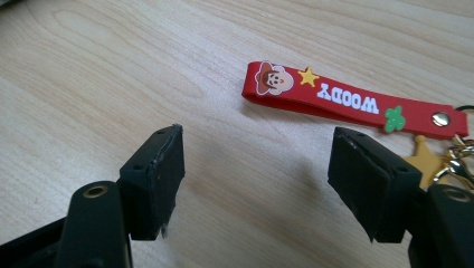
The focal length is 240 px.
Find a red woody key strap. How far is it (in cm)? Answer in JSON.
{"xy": [282, 87], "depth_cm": 11.1}
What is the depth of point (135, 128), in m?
0.120
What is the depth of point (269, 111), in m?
0.123
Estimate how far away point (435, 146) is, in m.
0.118
